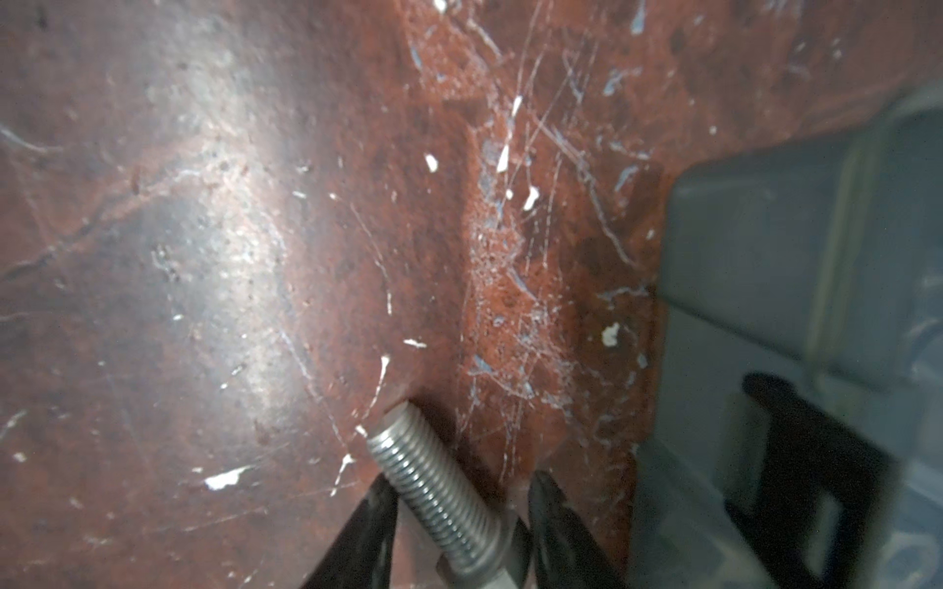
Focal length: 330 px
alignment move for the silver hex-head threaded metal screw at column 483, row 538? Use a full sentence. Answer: The horizontal and vertical correction to target the silver hex-head threaded metal screw at column 483, row 538 is 0.7 centimeters to the right and 0.4 centimeters down.
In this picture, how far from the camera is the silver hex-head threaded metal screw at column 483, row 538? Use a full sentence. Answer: The estimated depth of the silver hex-head threaded metal screw at column 483, row 538 from the camera is 8.7 centimeters.
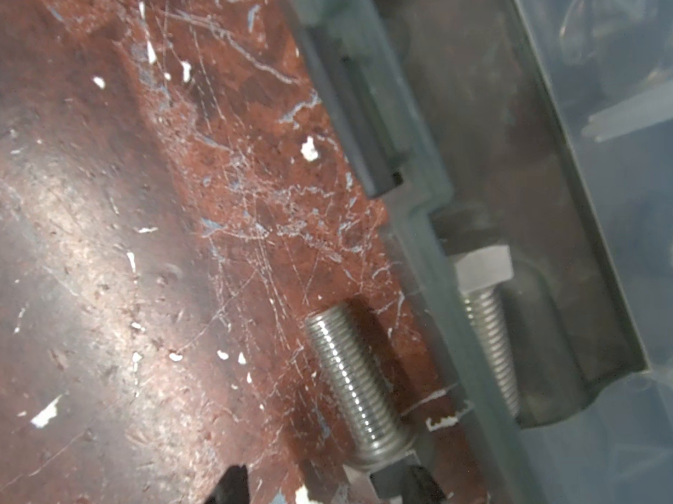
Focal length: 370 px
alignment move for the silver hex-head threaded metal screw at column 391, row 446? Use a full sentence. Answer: The horizontal and vertical correction to target the silver hex-head threaded metal screw at column 391, row 446 is 2.0 centimeters to the right and 0.1 centimeters up.
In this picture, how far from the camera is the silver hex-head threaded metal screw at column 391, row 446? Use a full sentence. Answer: The estimated depth of the silver hex-head threaded metal screw at column 391, row 446 from the camera is 10.2 centimeters.
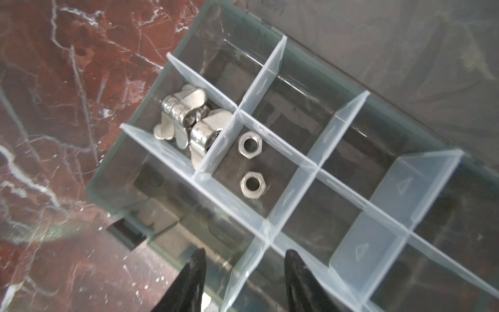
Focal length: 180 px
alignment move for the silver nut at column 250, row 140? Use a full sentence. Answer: The horizontal and vertical correction to target the silver nut at column 250, row 140 is 1.0 centimeters to the right and 1.8 centimeters up.
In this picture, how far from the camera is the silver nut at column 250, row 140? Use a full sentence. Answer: The estimated depth of the silver nut at column 250, row 140 from the camera is 18.7 centimeters.
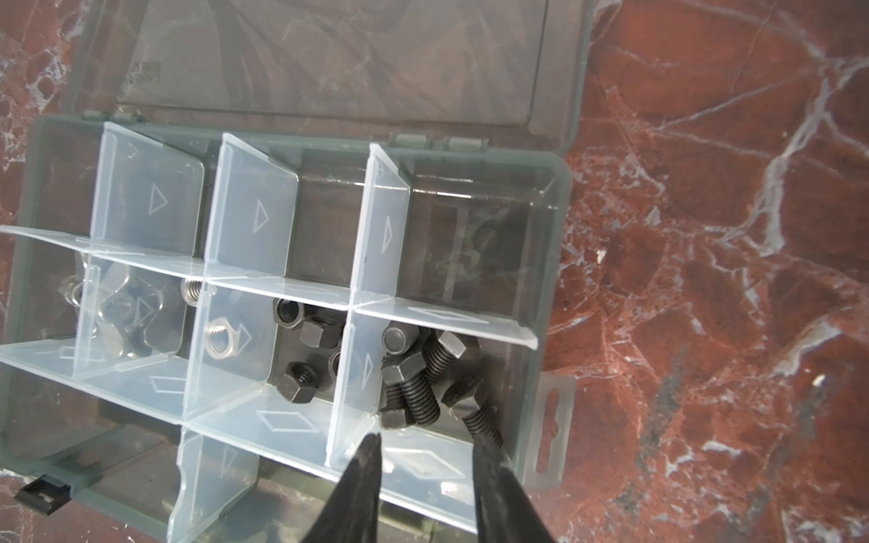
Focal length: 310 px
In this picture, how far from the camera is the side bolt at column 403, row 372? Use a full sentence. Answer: The estimated depth of the side bolt at column 403, row 372 from the camera is 15.0 centimeters.
